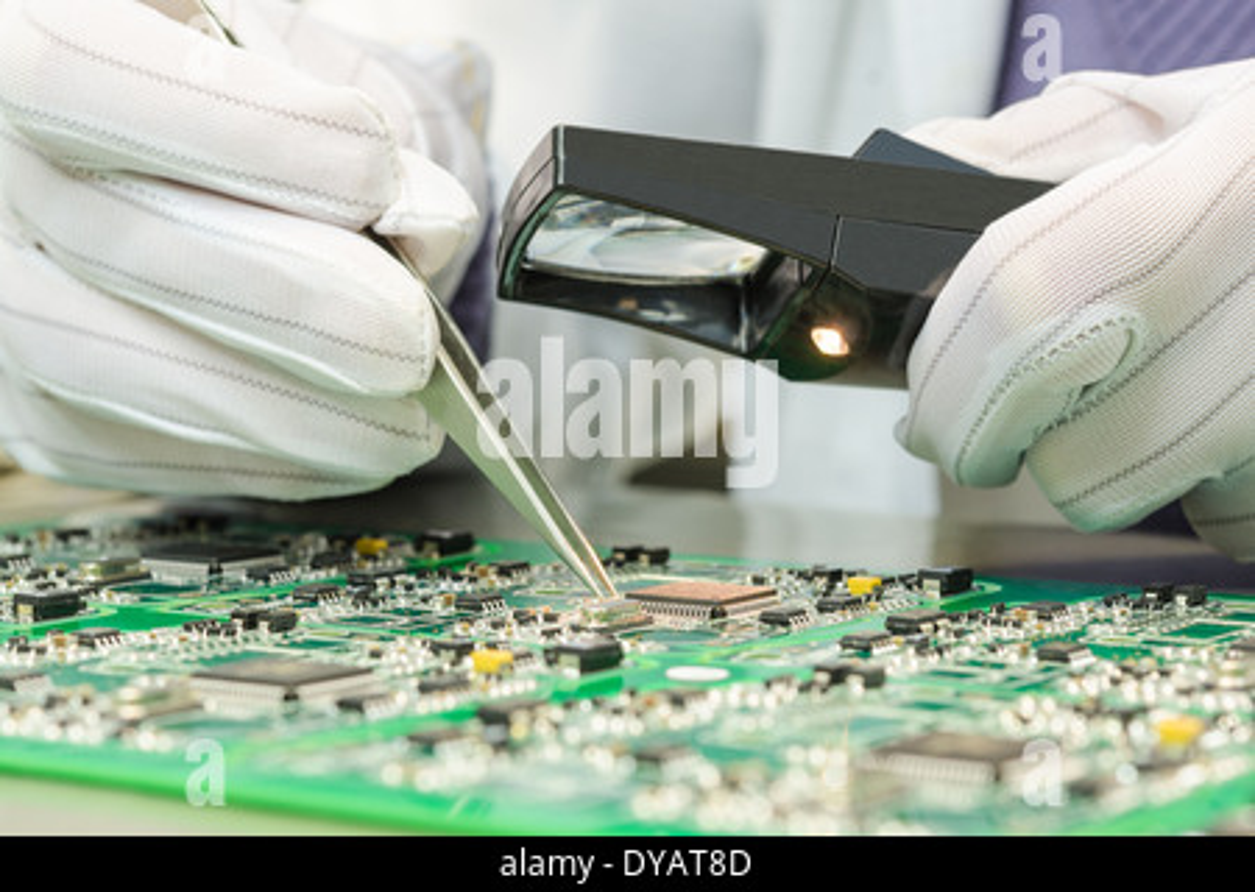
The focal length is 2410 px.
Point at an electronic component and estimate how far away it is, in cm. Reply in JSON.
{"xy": [949, 759], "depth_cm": 28.4}
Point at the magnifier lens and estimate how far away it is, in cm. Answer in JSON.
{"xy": [634, 246], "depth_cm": 41.8}
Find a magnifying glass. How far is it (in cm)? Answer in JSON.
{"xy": [751, 243], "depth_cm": 40.6}
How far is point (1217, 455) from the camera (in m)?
0.400
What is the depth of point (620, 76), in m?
0.616
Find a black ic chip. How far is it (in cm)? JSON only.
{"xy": [587, 653], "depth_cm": 33.0}
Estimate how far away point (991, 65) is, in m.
0.525
